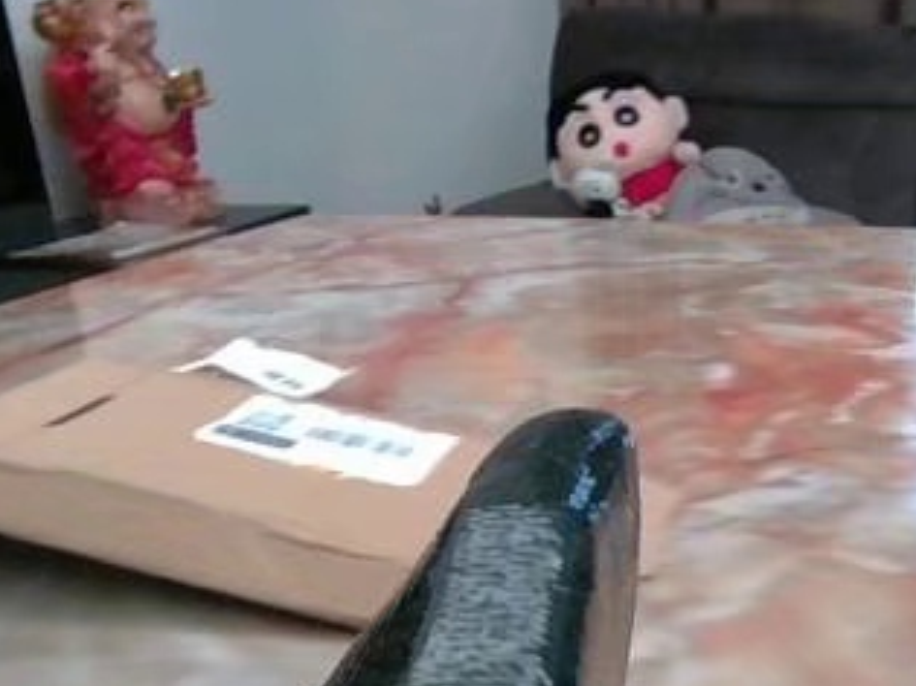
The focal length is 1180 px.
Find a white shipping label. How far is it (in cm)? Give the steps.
Location: (300, 434)
Edge pixels: (224, 416), (437, 463)
Size in pixels = sqrt((437 - 224)**2 + (463 - 416)**2) = 218 px
Physical size ~ 9.4 cm
Distance from the camera = focal length * physical size / size in pixels = 1180 * 9.4 / 218 = 50.9 cm
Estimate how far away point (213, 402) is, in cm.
50.5
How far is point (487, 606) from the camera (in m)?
0.064
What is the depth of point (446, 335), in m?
0.741
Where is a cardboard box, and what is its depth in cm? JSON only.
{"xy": [111, 463], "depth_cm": 43.4}
